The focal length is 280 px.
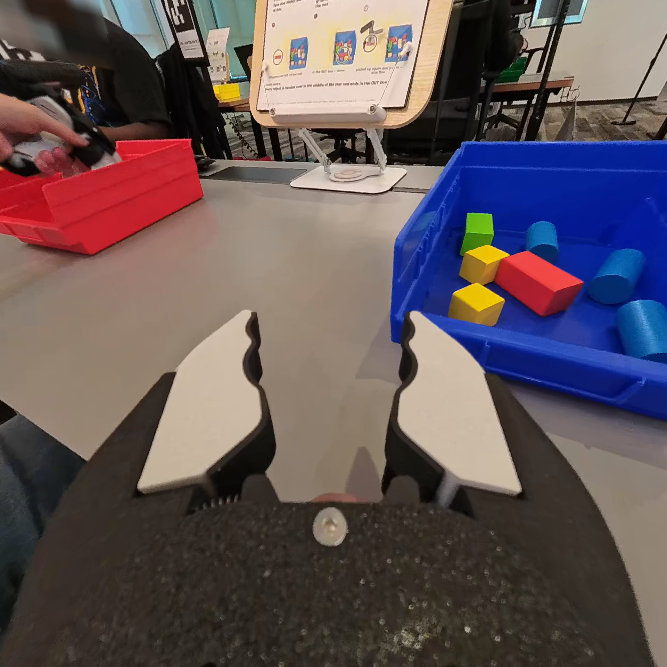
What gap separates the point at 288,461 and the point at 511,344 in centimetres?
16.1

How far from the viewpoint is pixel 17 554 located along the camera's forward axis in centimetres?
27.2

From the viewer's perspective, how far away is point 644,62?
12.806 feet

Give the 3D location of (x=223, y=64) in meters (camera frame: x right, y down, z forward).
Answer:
(-1.129, -2.762, 2.873)

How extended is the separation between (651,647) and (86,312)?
49.4 centimetres

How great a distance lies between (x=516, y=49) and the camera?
1.43 metres

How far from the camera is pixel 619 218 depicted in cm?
32.2

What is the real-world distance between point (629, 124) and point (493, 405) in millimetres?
5687

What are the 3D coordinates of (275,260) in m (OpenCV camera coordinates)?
(-0.079, -0.099, 0.382)

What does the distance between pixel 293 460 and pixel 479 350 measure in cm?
14.3

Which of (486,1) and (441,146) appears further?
(441,146)

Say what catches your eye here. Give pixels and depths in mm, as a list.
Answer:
- grey table (270, 252): 398 mm

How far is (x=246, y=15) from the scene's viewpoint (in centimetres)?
491.8

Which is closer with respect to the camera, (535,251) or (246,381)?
(246,381)

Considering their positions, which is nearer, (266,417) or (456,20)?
(266,417)

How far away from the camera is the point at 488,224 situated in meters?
0.33

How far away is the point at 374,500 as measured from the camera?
0.536 feet

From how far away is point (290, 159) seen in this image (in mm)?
3655
